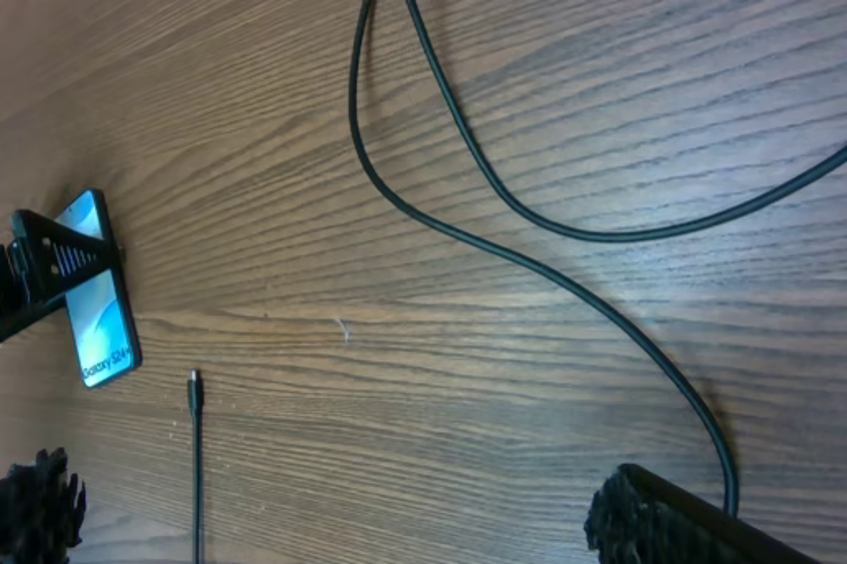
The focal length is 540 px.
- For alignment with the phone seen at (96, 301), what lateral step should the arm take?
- Roughly 211 mm to the left.
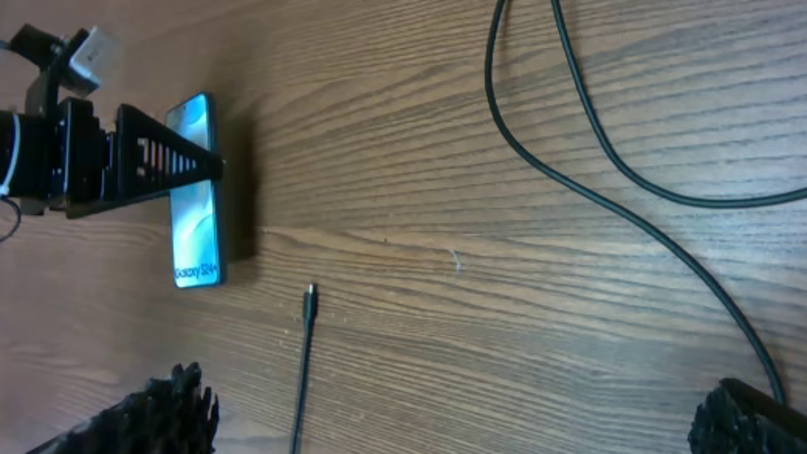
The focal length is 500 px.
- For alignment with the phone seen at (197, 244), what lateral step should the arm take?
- Roughly 219 mm to the left.
